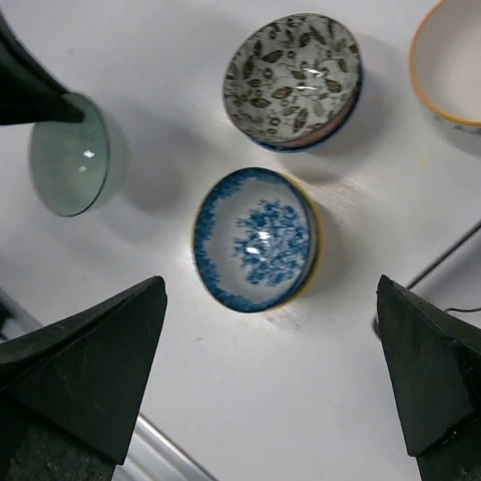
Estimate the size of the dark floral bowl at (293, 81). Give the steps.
Physical size ≈ 11.6 cm
Opposite edges: (249, 137), (340, 24)
Apparent size = √((340 - 249)² + (137 - 24)²) = 145 px
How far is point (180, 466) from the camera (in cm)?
40.7
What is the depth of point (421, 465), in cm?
10.0
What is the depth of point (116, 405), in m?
0.11
